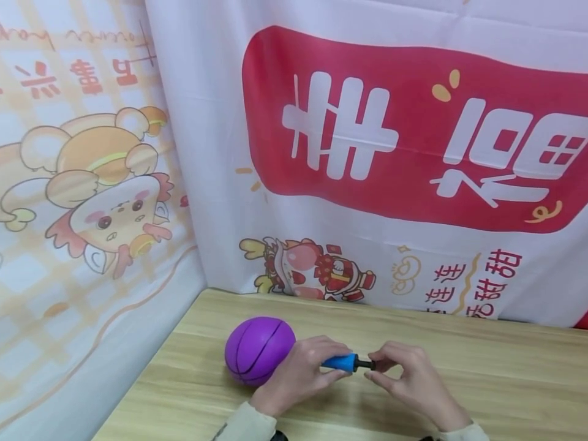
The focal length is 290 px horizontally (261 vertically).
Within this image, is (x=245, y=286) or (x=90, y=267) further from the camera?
(x=245, y=286)

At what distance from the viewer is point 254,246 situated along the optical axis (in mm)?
747

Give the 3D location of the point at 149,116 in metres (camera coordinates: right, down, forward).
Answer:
(-0.250, -0.202, 0.550)

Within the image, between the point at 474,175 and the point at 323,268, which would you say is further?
the point at 323,268

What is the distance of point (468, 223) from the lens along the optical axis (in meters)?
0.550

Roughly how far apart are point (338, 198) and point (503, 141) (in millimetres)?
304

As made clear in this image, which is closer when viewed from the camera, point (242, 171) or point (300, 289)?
point (242, 171)

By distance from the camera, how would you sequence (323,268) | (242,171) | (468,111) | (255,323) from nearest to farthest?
(468,111) → (255,323) → (242,171) → (323,268)

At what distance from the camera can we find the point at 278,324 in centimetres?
56.7

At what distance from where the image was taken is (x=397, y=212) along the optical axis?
0.565 m

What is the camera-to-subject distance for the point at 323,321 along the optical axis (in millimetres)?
697

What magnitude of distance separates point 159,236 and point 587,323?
1.000m

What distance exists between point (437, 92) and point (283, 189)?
13.32 inches

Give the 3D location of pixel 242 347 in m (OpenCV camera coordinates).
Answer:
(-0.087, 0.244, 0.523)

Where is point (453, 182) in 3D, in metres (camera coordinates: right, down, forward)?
(0.289, -0.076, 0.504)

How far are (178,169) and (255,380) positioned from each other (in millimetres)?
467

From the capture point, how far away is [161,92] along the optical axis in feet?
1.816

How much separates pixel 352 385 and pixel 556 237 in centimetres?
51.1

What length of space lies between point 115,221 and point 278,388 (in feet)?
1.351

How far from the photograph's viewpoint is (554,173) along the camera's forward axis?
459 mm

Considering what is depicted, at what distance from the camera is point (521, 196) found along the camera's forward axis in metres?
0.497

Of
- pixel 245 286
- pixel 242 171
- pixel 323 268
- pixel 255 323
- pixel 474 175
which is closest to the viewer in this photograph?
pixel 474 175

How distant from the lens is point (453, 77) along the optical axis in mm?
421
